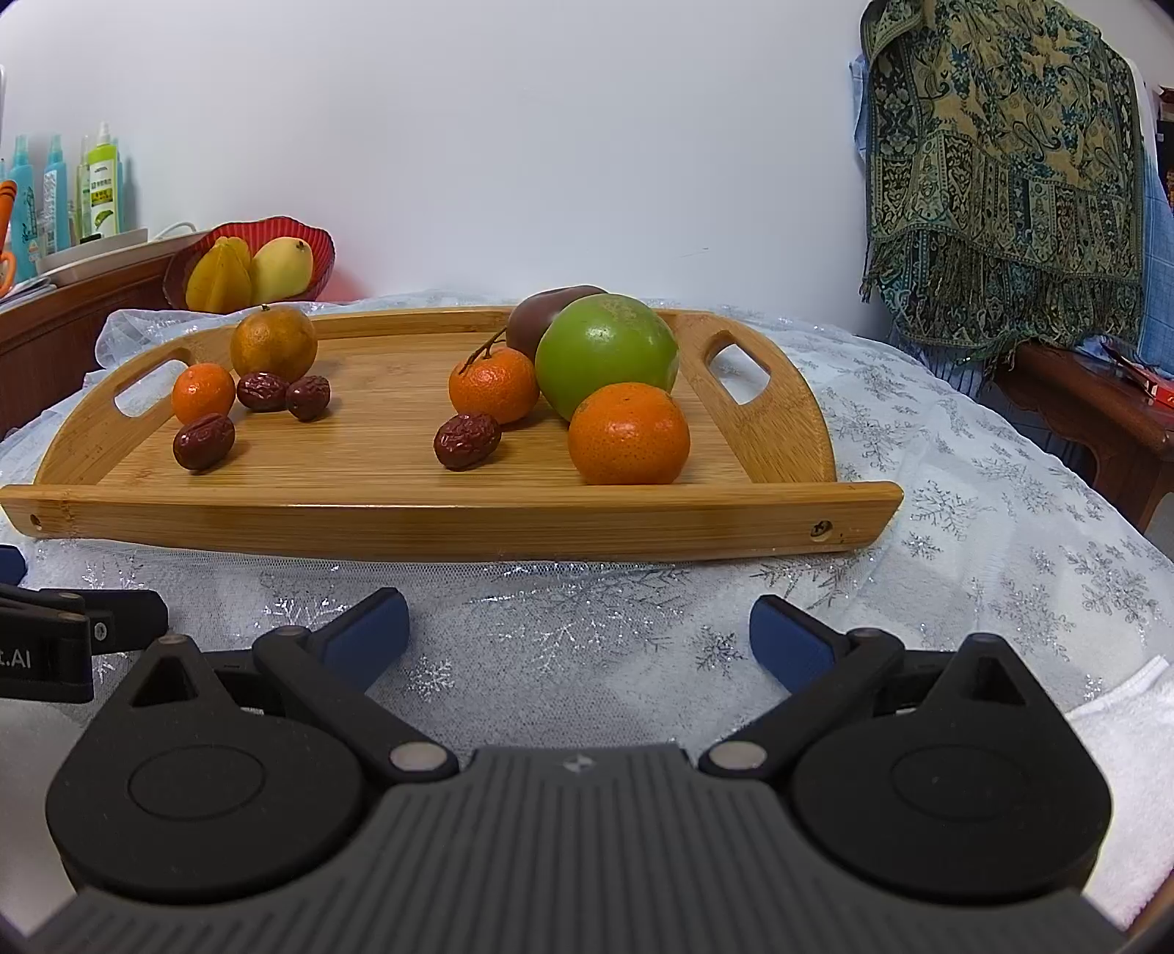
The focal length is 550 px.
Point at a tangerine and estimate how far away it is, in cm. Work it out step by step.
Location: (629, 432)
Edges: (568, 433), (689, 433)
Size in pixels = 689 - 568 = 121 px
Physical size ≈ 4.2 cm
Depth = focal length × physical size / size in pixels = 550 × 4.2 / 121 = 19.1 cm
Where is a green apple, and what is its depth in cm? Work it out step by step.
Location: (605, 339)
Edges: (536, 370), (670, 331)
Size in pixels = √((670 - 536)² + (370 - 331)²) = 140 px
Physical size ≈ 5.7 cm
Depth = focal length × physical size / size in pixels = 550 × 5.7 / 140 = 22.4 cm
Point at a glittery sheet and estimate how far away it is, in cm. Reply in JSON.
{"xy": [1000, 541], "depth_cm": 18.8}
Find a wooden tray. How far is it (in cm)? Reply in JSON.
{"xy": [263, 501], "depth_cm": 15.0}
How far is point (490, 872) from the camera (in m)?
0.039
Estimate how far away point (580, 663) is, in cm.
14.3
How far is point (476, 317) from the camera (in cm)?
37.1
